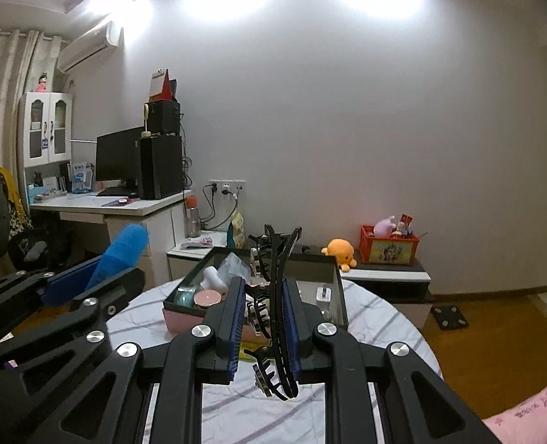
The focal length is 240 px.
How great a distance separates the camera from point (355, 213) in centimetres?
141.2

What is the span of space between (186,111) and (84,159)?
1200mm

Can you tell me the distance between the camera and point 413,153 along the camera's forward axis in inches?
49.15

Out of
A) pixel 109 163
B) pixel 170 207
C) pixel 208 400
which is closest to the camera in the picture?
pixel 208 400

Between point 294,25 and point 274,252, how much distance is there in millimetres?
1607

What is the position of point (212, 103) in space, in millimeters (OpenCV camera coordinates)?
(-377, -747, 1366)

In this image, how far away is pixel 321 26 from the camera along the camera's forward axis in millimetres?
1115

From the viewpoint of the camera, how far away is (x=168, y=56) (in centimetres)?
130.9

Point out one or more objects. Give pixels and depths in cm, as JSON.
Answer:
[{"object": "shallow box", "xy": [182, 317], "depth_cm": 32.7}]

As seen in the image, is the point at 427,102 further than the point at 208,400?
Yes

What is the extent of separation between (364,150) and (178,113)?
1.143 m

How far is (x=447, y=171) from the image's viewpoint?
48.40 inches

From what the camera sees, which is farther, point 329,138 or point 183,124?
point 183,124

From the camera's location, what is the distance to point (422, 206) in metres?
1.323

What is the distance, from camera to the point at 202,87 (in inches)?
52.98

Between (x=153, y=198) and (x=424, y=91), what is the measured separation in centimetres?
175.2

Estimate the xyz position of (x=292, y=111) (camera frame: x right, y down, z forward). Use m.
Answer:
(0.114, -0.642, 1.309)

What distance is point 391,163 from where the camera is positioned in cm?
129.3
